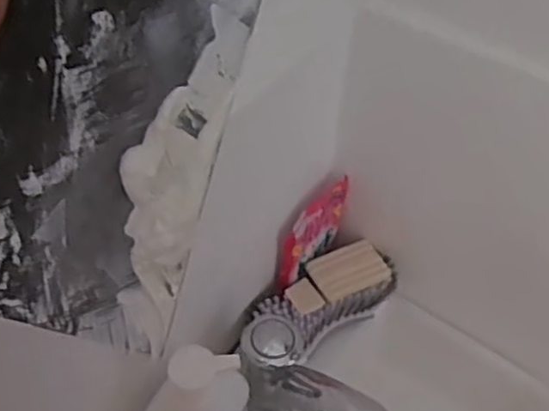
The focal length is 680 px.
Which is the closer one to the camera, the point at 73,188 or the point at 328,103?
the point at 73,188

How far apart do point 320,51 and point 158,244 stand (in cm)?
35.9

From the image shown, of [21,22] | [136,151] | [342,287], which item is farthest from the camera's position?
[342,287]

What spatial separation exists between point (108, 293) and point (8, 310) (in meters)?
0.032

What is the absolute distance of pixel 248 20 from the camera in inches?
8.23

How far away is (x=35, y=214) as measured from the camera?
216mm

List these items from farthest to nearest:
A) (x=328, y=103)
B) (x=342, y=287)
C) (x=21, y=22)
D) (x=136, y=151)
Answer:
(x=342, y=287) > (x=328, y=103) > (x=136, y=151) > (x=21, y=22)

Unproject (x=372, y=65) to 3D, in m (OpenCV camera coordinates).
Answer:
(0.079, -0.112, 0.555)

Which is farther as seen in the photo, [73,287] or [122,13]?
[73,287]

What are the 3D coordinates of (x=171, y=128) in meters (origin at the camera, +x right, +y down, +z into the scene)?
(-0.032, -0.024, 0.214)

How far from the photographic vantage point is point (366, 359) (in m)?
0.712

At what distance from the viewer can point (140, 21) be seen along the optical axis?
0.201 m

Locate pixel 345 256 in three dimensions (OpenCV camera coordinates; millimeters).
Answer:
(72, 51, 682)

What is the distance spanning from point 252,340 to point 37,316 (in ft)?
1.097

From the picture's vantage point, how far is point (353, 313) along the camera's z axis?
670mm

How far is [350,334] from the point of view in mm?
714

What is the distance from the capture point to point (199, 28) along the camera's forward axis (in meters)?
0.205

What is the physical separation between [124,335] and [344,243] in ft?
1.565

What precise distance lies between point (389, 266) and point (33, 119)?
1.753 ft

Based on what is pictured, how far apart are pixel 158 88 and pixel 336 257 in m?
0.487

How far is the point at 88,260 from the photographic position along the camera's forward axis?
0.226m

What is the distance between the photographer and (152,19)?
0.662 feet
